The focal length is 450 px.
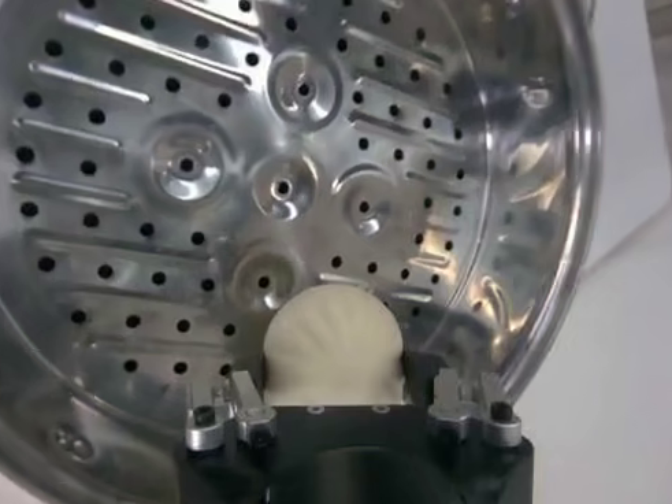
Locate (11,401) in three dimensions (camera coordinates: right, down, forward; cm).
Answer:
(-12.4, 5.7, 16.4)

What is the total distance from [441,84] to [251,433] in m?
0.229

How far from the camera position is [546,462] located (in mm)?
416

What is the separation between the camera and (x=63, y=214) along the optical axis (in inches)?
7.68

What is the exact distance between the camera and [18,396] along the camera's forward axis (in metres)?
0.170

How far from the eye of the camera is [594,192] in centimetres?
24.9

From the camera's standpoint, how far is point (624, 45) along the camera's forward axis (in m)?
0.560

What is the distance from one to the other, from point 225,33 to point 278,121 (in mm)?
48

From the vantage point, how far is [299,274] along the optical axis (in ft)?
0.828

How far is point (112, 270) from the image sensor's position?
8.21 inches

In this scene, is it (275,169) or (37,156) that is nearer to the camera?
(37,156)

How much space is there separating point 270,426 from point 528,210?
209mm

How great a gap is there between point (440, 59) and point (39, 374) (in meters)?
0.270

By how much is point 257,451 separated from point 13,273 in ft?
0.437

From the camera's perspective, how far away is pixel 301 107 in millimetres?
239

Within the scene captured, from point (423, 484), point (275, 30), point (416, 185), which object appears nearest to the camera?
point (423, 484)

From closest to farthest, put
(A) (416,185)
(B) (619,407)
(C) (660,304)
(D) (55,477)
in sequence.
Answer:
(D) (55,477)
(A) (416,185)
(B) (619,407)
(C) (660,304)

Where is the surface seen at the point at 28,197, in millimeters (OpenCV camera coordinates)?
(-132, -23, 187)

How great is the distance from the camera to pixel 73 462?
6.62 inches

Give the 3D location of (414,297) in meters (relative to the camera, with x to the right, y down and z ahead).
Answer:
(0.049, 0.029, 0.290)

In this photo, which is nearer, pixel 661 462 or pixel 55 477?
pixel 55 477

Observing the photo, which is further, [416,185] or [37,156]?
[416,185]

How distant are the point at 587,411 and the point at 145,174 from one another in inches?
17.71
